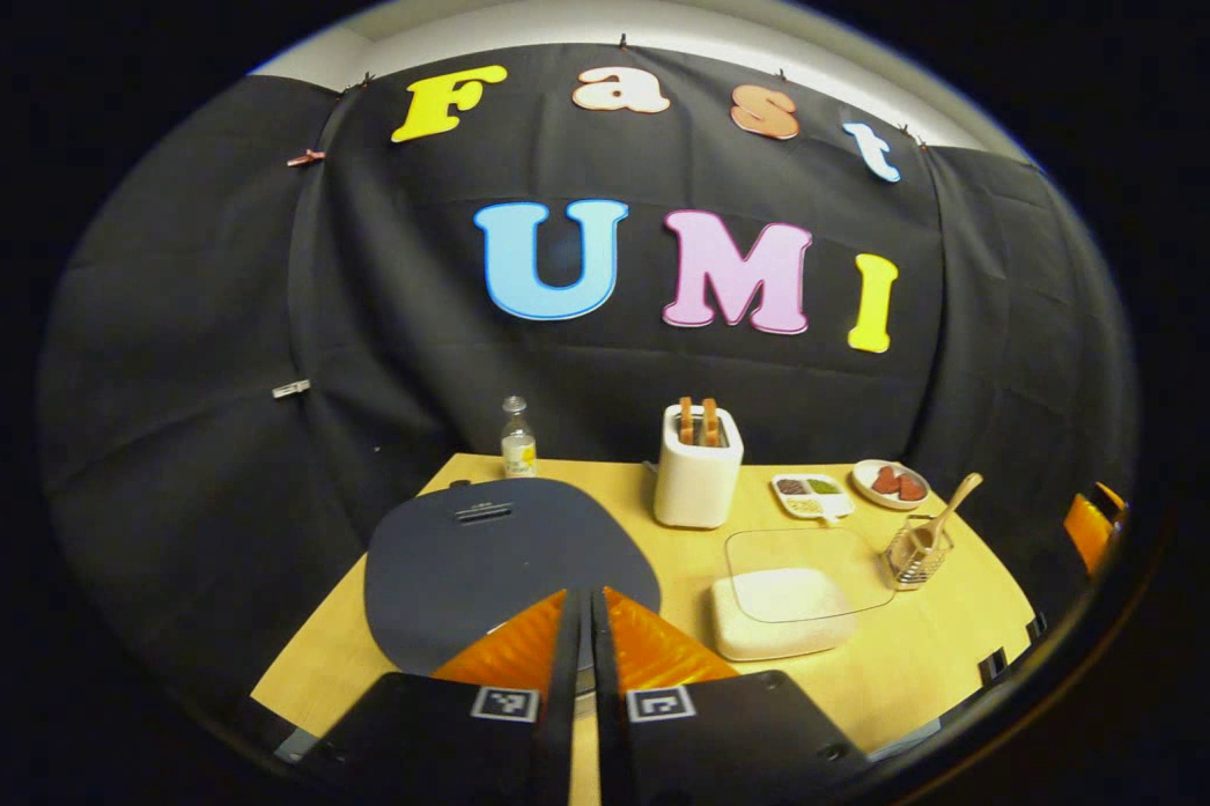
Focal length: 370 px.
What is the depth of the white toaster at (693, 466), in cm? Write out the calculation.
Actual size ≈ 12.6 cm
Opposite edges: (658, 463), (738, 471)
Size in the image = √((738 - 658)² + (471 - 463)²) = 80 px
Depth = focal length × actual size / size in the image = 370 × 12.6 / 80 = 58.3 cm
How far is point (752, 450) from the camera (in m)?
0.842
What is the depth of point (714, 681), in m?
0.067
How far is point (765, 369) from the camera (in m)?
0.778
